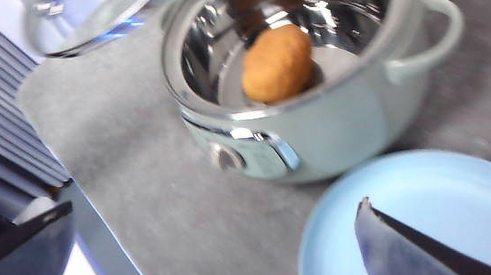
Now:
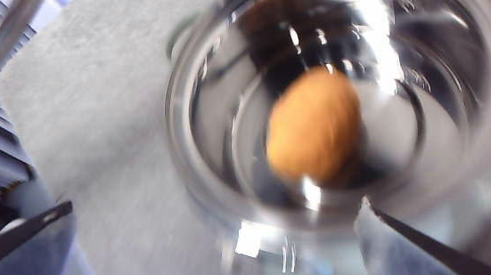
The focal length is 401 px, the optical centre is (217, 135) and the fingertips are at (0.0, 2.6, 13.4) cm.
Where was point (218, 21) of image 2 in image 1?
out of view
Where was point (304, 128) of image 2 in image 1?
[268, 60]
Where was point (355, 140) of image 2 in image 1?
[309, 71]
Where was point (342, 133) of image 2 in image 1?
[297, 61]
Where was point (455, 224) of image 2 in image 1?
[381, 103]
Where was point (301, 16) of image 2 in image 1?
out of view
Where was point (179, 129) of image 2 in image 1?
[173, 69]
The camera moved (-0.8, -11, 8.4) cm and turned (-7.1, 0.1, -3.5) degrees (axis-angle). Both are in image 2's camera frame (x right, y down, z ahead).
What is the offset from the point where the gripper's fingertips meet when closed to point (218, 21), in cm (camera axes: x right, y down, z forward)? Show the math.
Match in image 1: out of view, so can't triangulate
Estimated depth ≈ 33.6 cm
Right of the camera = (x - centre x) × depth / focal length = (218 - 217) × 33.6 / 401 = 0.1 cm
Down from the camera = (y - centre y) × depth / focal length = (21 - 135) × 33.6 / 401 = -9.6 cm
From the fingertips = (right, down, depth) - fingertips = (0.1, -9.6, 33.6) - (0.0, 2.6, 13.4) = (0.1, -12.2, 20.2) cm
Between the fingers? no
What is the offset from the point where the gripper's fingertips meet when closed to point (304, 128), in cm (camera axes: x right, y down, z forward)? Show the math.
Match in image 1: (268, 60)
Lens distortion: small
Without the rotation = (268, 60) rotated by (7.1, -0.1, 3.5) degrees = (275, 11)
Parallax in y = 11 - 128 = -117 px
Pixels from centre = 11 - 135 = -124 px
Depth = (focal length × move down - pixels from centre × move ahead) / parallax = (401 × (-11) - (-124) × 8.4) / (-117) = (-4411 - (-1041.6)) / (-117) = -3369.4 / (-117) = 28.8 cm
Right of the camera = (x - centre x) × depth / focal length = (304 - 217) × 28.8 / 401 = 6.2 cm
Down from the camera = (y - centre y) × depth / focal length = (128 - 135) × 28.8 / 401 = -0.5 cm
From the fingertips = (right, down, depth) - fingertips = (6.2, -0.5, 28.8) - (0.0, 2.6, 13.4) = (6.2, -3.1, 15.4) cm
Between the fingers? no
